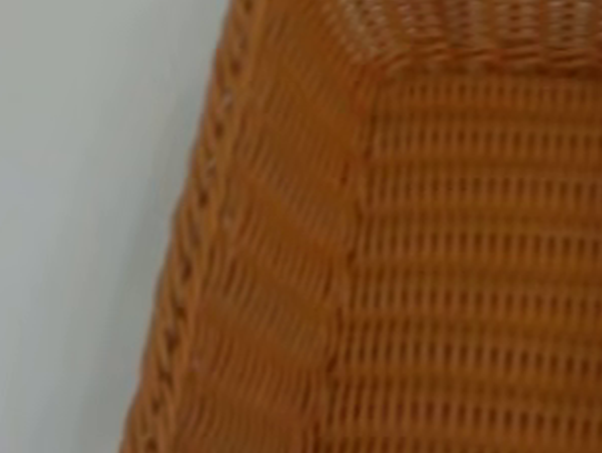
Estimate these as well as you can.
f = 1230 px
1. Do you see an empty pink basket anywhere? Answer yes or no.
no
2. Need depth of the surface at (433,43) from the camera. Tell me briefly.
Looking through the camera, the surface at (433,43) is about 52.4 centimeters away.
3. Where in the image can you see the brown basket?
(491,278)
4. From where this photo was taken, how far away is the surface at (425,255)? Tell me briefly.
In camera coordinates, the surface at (425,255) has a depth of 47.9 centimeters.
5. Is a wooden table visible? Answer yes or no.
no
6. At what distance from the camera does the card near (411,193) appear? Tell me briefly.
This photo doesn't show any card.
